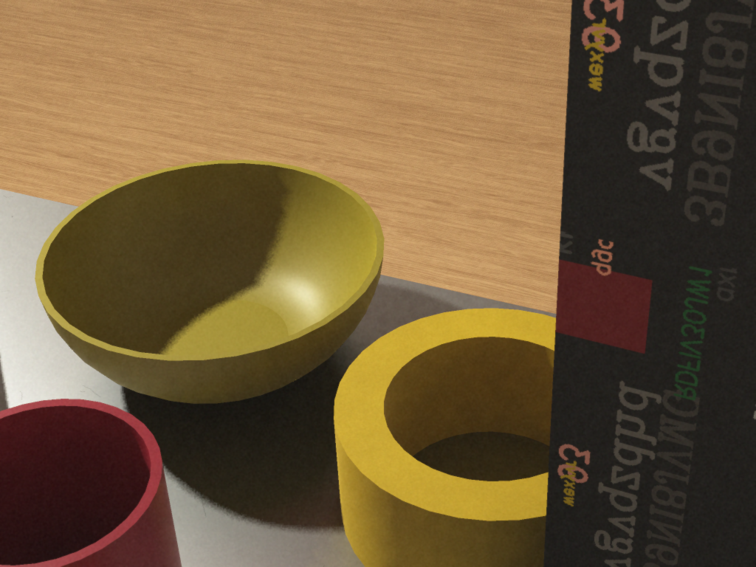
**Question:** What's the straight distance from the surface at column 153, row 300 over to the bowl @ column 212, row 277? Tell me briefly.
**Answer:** That's roughly 0.029 meters.

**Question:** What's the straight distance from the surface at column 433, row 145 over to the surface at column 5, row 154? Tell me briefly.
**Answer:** That's roughly 0.820 meters.

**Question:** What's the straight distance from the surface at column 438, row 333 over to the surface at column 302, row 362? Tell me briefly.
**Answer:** That's roughly 0.054 meters.

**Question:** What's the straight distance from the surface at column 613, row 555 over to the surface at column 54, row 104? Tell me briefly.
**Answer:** That's roughly 2.494 meters.

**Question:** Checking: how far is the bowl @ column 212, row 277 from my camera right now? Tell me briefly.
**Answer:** It's about 0.605 meters away.

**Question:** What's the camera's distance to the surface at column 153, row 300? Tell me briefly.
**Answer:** 0.593 meters from the camera.

